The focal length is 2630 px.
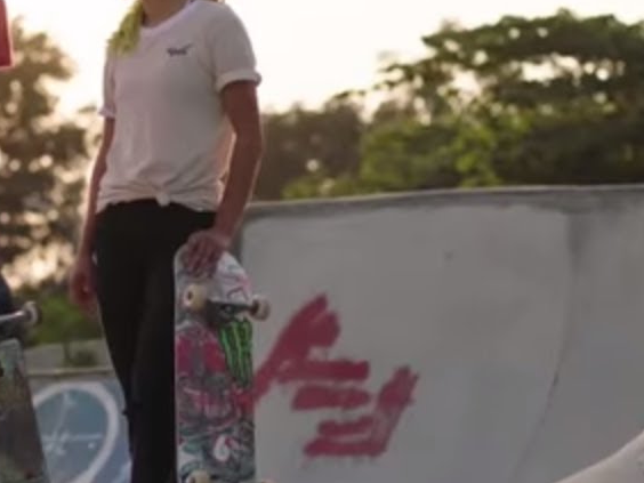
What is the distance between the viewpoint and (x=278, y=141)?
217ft

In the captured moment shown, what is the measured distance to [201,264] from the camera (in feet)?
19.7

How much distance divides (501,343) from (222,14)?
6.49 metres

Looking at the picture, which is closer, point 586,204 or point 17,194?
point 586,204

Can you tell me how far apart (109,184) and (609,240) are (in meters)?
6.32

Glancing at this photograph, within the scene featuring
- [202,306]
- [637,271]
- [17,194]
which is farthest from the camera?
[17,194]

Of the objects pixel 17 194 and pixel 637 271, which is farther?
pixel 17 194

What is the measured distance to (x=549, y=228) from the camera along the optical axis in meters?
12.5

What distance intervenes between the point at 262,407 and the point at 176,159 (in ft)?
23.0

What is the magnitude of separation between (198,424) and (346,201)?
725 centimetres

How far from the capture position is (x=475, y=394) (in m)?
12.5

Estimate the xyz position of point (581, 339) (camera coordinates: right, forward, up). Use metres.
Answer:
(1.21, 12.27, -0.46)

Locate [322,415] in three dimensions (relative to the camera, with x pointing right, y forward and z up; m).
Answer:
(0.00, 12.91, -0.85)

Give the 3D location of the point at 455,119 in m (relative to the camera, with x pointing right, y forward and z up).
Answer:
(2.07, 41.12, 1.90)

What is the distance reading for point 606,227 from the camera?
1232 cm

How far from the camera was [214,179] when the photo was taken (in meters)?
6.22

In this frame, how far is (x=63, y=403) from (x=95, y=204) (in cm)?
750

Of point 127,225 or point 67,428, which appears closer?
point 127,225

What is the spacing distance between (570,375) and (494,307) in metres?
0.59

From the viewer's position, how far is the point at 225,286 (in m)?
6.02

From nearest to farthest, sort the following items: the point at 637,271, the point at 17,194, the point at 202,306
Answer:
the point at 202,306
the point at 637,271
the point at 17,194

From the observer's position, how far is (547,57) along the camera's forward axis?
42.1 m

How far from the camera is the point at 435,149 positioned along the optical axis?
41.1m
